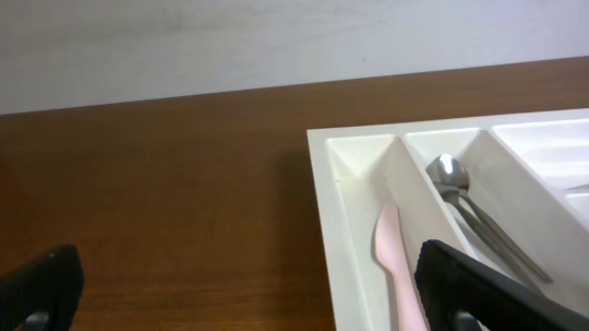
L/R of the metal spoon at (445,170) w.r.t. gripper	Right.
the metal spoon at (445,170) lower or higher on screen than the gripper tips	Higher.
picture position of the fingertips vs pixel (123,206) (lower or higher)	Lower.
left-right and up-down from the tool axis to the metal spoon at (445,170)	19.3 cm right / 11.5 cm down.
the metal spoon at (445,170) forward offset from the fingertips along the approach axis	23.0 cm.
